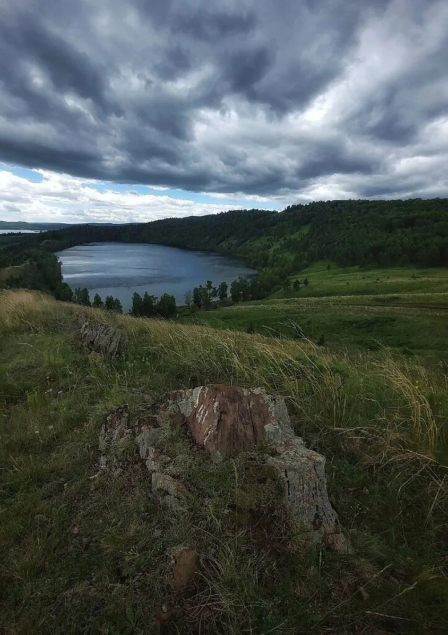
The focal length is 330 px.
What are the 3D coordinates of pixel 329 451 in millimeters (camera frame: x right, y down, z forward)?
(1123, 1423, 3541)

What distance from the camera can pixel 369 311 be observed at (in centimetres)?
5572

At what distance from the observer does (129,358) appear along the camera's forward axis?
614cm

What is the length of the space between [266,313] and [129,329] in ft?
171

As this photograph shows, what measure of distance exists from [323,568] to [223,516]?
76cm

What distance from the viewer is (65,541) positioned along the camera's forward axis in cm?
262

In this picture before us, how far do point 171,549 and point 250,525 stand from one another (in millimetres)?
597

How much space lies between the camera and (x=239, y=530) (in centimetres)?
245

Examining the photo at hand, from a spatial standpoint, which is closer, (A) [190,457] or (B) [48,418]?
(A) [190,457]

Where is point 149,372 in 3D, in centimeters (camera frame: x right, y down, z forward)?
(-124, 90, 548)

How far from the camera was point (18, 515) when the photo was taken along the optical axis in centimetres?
285

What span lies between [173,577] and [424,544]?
200 centimetres

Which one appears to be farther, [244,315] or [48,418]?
[244,315]

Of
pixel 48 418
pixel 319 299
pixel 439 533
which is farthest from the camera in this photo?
pixel 319 299

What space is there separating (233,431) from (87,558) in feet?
5.04

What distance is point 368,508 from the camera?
2.94 meters

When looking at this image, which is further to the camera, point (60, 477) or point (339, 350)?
point (339, 350)

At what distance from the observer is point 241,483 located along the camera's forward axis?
2.77 metres

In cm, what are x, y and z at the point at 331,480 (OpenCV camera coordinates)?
(102, 155, 315)

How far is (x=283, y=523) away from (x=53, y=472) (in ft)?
7.58

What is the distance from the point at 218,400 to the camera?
3518 mm

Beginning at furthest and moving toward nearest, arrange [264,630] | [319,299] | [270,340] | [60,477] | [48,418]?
1. [319,299]
2. [270,340]
3. [48,418]
4. [60,477]
5. [264,630]

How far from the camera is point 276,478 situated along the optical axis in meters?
2.83
